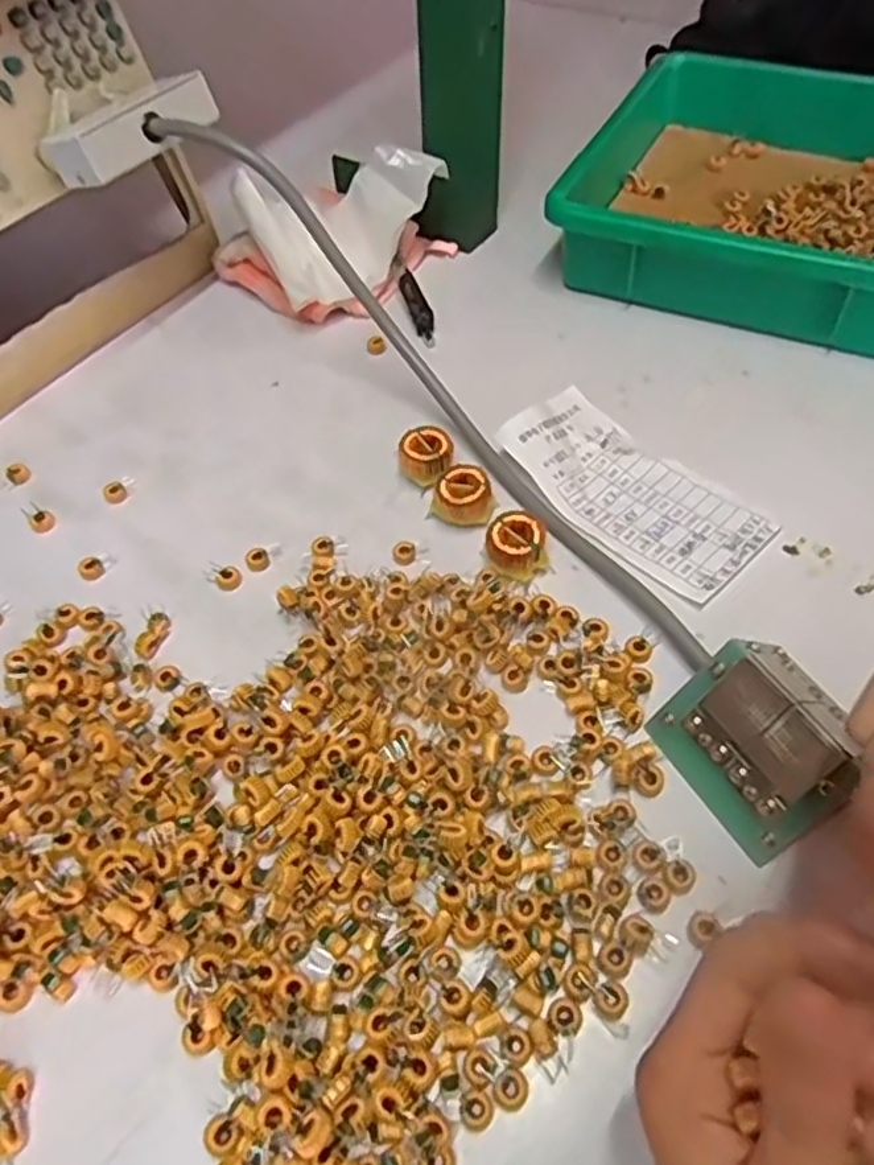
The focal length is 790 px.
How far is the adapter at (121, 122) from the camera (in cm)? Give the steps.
Endpoints: (50, 170), (208, 85)
Real size ≈ 9.6 cm
Size in the image = √((208 - 50)² + (170 - 85)²) = 179 px
Depth = focal length · real size / size in the image = 790 · 9.6 / 179 = 42.4 cm
